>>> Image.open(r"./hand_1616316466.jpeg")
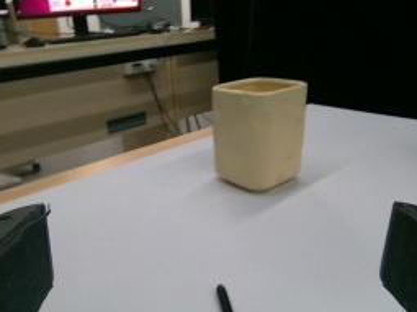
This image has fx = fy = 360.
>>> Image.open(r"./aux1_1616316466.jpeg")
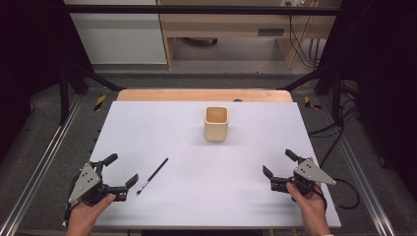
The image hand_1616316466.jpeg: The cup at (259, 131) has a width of 9.8 centimetres.
